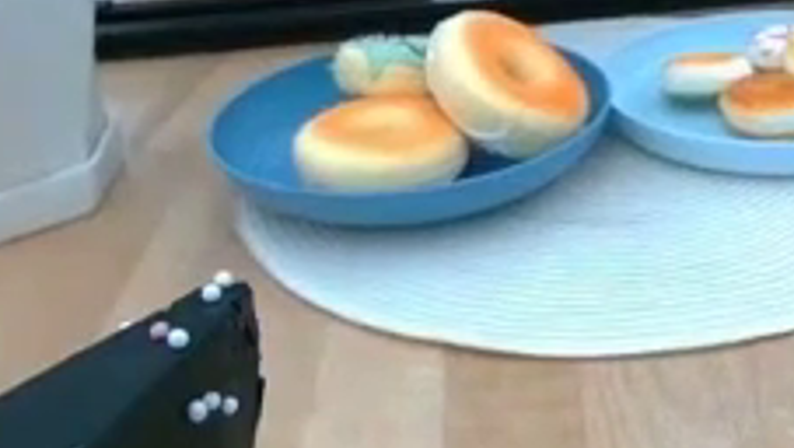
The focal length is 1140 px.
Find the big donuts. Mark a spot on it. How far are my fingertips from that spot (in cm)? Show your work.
Where the fingertips would meet: pixel (621, 303), depth ≈ 11.0 cm
Big donuts: pixel (508, 78), depth ≈ 53.2 cm
Ahead = object depth − fingertip depth = 53.2 − 11.0 = 42.2 cm
Right of the fingertips ≈ -1.4 cm
Down from the fingertips ≈ -3.1 cm
Total distance = √(ahead² + right² + down²) = √(42.2² + (-1.4)² + (-3.1)²) = 42.3 cm
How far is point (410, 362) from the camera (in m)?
0.425
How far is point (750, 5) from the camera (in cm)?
76.9
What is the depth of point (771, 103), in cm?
55.7
